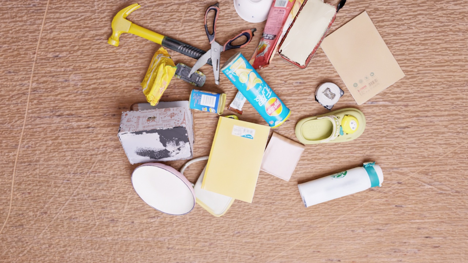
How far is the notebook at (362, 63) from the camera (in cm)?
90.8
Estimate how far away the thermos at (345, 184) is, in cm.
92.2
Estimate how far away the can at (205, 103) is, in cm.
89.6
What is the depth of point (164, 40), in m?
0.899
